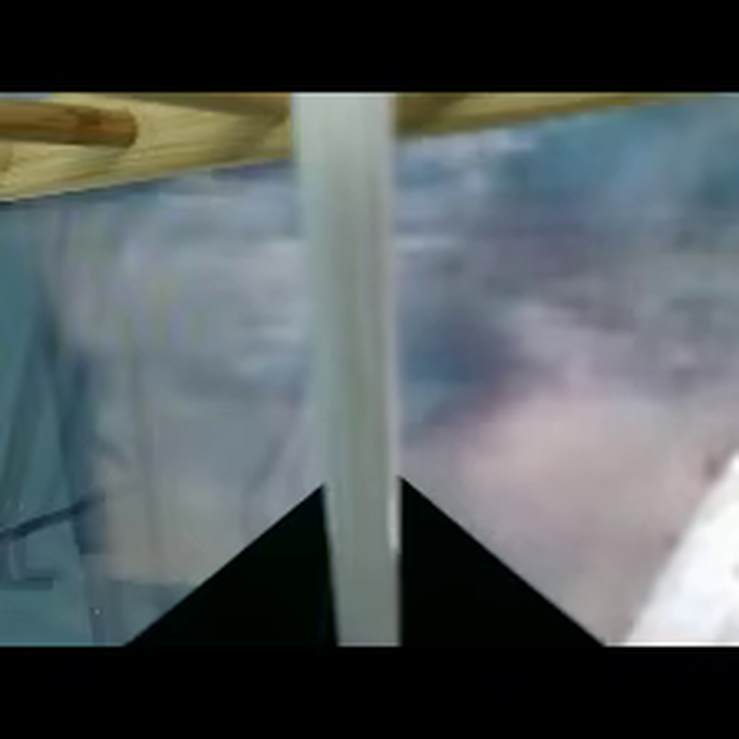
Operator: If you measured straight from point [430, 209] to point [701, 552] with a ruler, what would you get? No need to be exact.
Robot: 8cm
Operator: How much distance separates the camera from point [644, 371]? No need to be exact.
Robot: 13cm
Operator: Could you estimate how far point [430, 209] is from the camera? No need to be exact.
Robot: 15cm
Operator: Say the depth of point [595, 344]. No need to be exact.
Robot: 14cm
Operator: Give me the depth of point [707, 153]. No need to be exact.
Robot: 12cm
